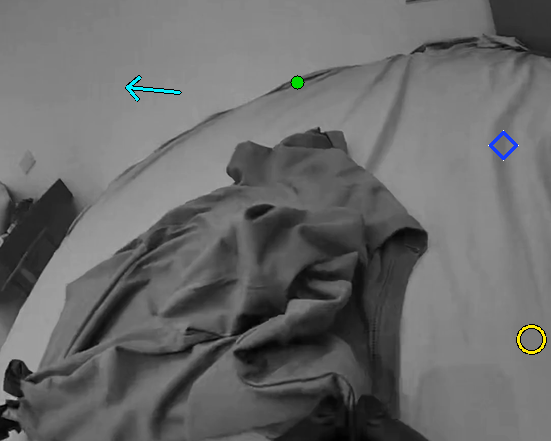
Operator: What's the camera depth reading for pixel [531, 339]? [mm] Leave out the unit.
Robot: 104
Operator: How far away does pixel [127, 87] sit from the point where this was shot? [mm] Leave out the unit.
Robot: 1186
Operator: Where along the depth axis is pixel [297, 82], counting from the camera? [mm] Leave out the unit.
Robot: 1096
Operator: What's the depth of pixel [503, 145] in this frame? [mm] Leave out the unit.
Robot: 245
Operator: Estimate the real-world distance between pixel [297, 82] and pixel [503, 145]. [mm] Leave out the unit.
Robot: 982
